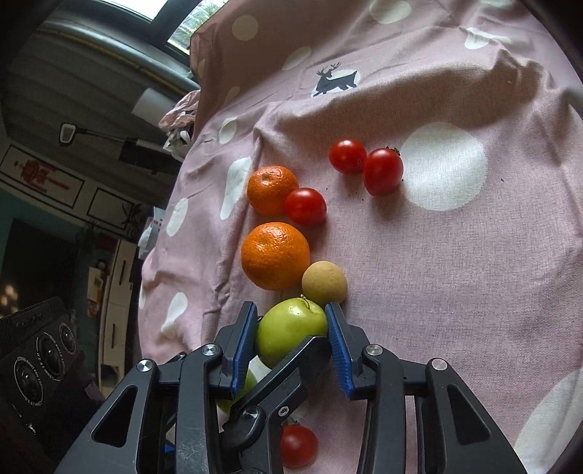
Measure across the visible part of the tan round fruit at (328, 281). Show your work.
True size ≈ 2.6 cm
Edges: (302, 289), (345, 277)
Apparent size = √((345 − 302)² + (289 − 277)²) = 45 px
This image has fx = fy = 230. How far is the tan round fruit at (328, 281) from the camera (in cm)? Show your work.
Depth = focal length × true size ÷ apparent size = 230 × 2.6 ÷ 45 = 13.3 cm
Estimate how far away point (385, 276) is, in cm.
12.0
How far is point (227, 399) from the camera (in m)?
0.066
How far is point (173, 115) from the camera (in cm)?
51.9
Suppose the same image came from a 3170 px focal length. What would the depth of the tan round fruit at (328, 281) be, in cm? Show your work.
Depth = focal length × true size ÷ apparent size = 3170 × 2.6 ÷ 45 = 183.2 cm
